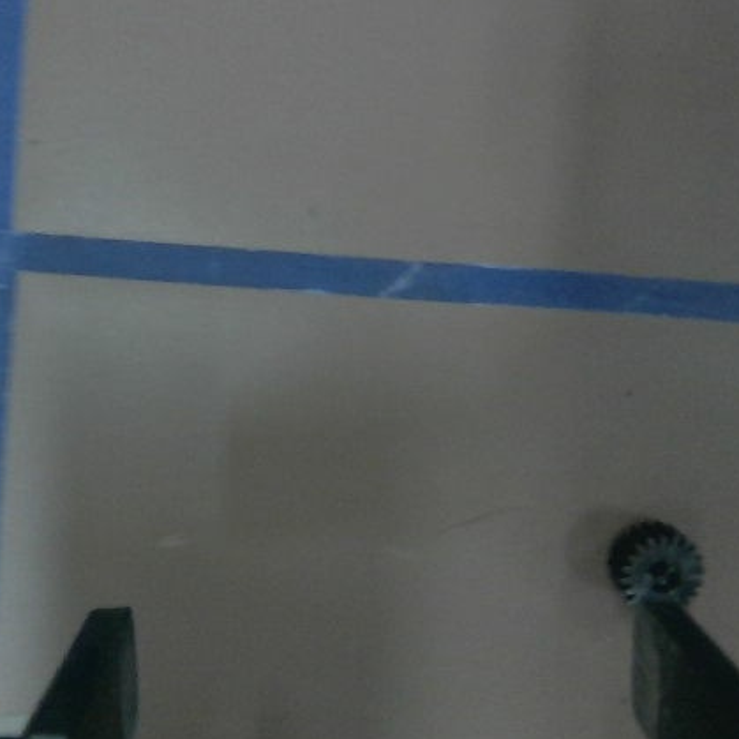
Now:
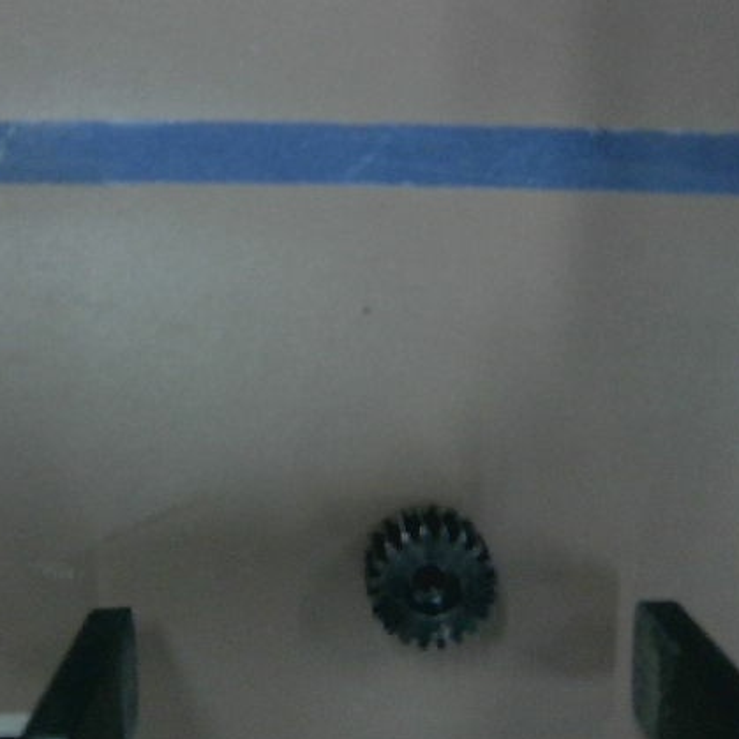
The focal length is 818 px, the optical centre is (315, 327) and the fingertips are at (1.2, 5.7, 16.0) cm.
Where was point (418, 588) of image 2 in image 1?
[653, 574]
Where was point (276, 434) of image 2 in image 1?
[560, 470]
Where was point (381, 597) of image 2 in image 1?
[631, 578]
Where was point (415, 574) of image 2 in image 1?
[652, 565]
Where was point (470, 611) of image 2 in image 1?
[685, 591]
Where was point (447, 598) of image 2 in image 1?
[670, 582]
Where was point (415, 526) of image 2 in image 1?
[651, 535]
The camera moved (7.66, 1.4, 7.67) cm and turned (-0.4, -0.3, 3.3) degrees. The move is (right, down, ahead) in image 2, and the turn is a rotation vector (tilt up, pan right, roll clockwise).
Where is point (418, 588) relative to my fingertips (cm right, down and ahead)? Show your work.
In image 1: (653, 574)
Lens distortion: small
Corrected for the turn = (653, 574) rotated by (0.4, 0.3, -3.3) degrees = (671, 548)
Disparity in x = 671 − 418 = 253 px
Pixels from centre = 671 − 315 = 356 px
Depth = (focal length × move right − pixels from centre × move ahead) / disparity = (818 × 7.66 − 356 × 7.67) / 253 = (6265.88 − 2730.52) / 253 = 3535.36 / 253 = 14.0 cm
Right of the camera = (x − centre x) × depth / focal length = (418 − 315) × 14.0 / 818 = 1.8 cm
Down from the camera = (y − centre y) × depth / focal length = (588 − 327) × 14.0 / 818 = 4.5 cm
From the fingertips = (right, down, depth) − fingertips = (1.8, 4.5, 14.0) − (1.2, 5.7, 16.0) = (0.6, -1.2, -2.0) cm
Between the fingers? maybe
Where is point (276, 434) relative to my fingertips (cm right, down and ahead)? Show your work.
In image 1: (560, 470)
Lens distortion: small
Corrected for the turn = (560, 470) rotated by (0.4, 0.3, -3.3) degrees = (572, 450)
Disparity in x = 572 − 276 = 296 px
Pixels from centre = 572 − 315 = 257 px
Depth = (focal length × move right − pixels from centre × move ahead) / disparity = (818 × 7.66 − 257 × 7.67) / 296 = (6265.88 − 1971.19) / 296 = 4294.69 / 296 = 14.5 cm
Right of the camera = (x − centre x) × depth / focal length = (276 − 315) × 14.5 / 818 = -0.7 cm
Down from the camera = (y − centre y) × depth / focal length = (434 − 327) × 14.5 / 818 = 1.9 cm
From the fingertips = (right, down, depth) − fingertips = (-0.7, 1.9, 14.5) − (1.2, 5.7, 16.0) = (-1.9, -3.8, -1.5) cm
Between the fingers? no
